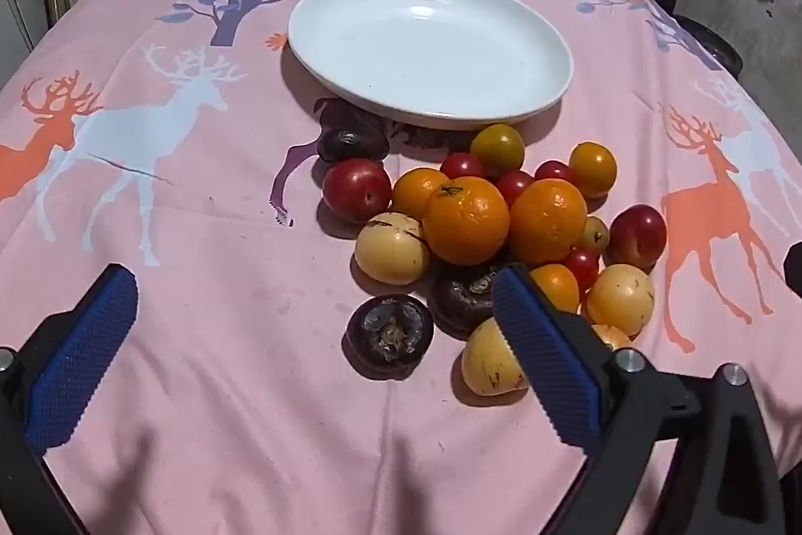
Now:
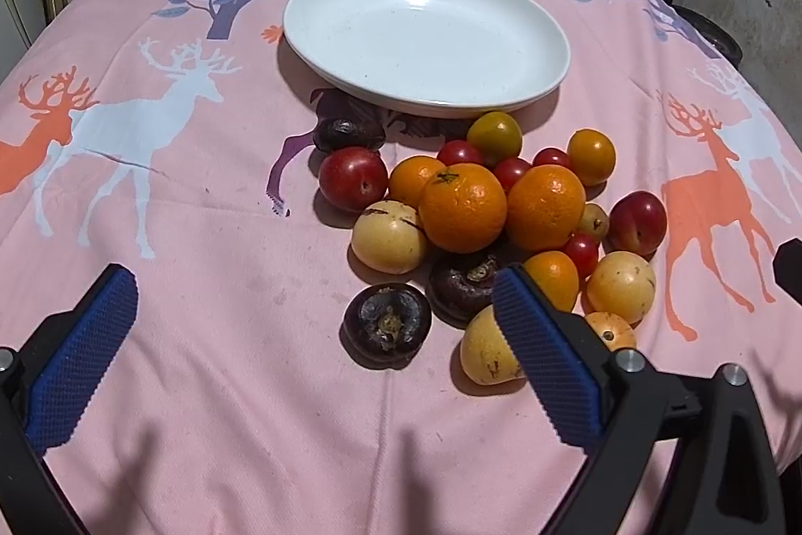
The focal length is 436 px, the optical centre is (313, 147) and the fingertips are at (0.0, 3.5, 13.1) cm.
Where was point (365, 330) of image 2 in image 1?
[368, 341]
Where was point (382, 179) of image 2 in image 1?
[385, 191]
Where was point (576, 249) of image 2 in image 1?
[577, 262]
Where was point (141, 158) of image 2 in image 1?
[144, 165]
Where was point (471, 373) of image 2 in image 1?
[472, 384]
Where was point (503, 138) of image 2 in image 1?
[506, 150]
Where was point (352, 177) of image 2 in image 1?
[356, 189]
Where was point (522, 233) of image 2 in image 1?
[524, 246]
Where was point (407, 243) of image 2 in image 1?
[410, 255]
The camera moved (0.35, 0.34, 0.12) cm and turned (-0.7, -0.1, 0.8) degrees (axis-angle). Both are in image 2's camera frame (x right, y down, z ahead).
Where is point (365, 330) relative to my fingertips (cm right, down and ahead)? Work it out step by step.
In image 1: (368, 341)
Lens distortion: small
Without the rotation = (368, 341) rotated by (0.7, 0.1, -0.8) degrees = (371, 334)
Shift in x = 371 - 365 = 6 px, too small to triangulate
Depth: about 18.8 cm
Right of the camera: about 2.4 cm
Down from the camera: about 8.4 cm
Offset = (right, down, depth) - fingertips = (2.4, 8.4, 18.8) - (0.0, 3.5, 13.1) = (2.4, 4.9, 5.7) cm
Would closing now pinch that exact spot? no
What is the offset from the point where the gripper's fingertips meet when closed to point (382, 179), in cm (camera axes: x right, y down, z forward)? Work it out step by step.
In image 1: (385, 191)
Lens distortion: small
Without the rotation = (385, 191) rotated by (0.7, 0.1, -0.8) degrees = (386, 185)
Shift in y = 185 - 179 = 6 px, too small to triangulate
Depth: about 24.5 cm
Right of the camera = (x - centre x) * depth / focal length = (382 - 313) * 24.5 / 436 = 3.9 cm
Down from the camera = (y - centre y) * depth / focal length = (179 - 147) * 24.5 / 436 = 1.8 cm
Offset = (right, down, depth) - fingertips = (3.9, 1.8, 24.5) - (0.0, 3.5, 13.1) = (3.9, -1.7, 11.4) cm
Would closing now pinch that exact spot? no
